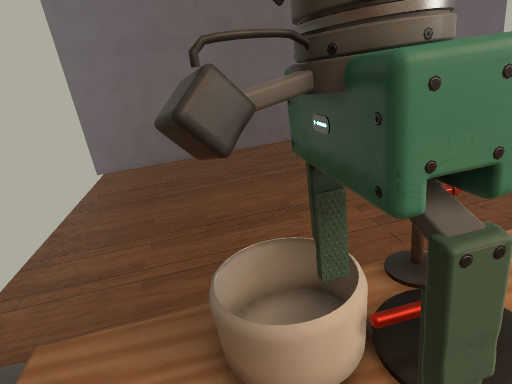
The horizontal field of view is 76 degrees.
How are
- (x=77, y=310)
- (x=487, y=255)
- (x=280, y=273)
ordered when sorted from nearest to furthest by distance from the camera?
(x=487, y=255) < (x=280, y=273) < (x=77, y=310)

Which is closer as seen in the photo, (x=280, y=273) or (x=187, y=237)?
(x=280, y=273)

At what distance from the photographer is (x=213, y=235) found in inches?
102.81

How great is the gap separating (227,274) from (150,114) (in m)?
4.899

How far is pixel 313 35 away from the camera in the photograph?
0.124 meters

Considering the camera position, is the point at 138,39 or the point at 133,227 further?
the point at 138,39

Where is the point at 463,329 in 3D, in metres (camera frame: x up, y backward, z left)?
(-0.047, -0.111, -0.071)

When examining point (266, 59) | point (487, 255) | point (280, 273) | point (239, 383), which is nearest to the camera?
point (487, 255)

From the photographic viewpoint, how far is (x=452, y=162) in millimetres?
101

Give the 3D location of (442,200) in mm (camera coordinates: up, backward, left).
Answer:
(-3, -119, -68)

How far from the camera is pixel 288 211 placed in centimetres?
284.0

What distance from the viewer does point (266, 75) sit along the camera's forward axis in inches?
202.16

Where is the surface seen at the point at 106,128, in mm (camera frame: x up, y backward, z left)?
(957, -4914, 2253)

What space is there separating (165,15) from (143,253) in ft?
12.003

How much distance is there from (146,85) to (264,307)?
4918 mm

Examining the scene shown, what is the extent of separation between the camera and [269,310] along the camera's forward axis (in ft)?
1.786

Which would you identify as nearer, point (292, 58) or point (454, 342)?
point (454, 342)

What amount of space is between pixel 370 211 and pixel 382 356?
2322 mm

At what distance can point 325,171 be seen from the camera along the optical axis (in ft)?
0.508

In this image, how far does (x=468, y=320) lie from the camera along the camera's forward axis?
0.110 m

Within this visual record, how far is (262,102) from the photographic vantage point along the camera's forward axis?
11.9 cm

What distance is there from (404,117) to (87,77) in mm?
5418

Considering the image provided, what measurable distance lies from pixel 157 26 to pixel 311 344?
16.930 ft
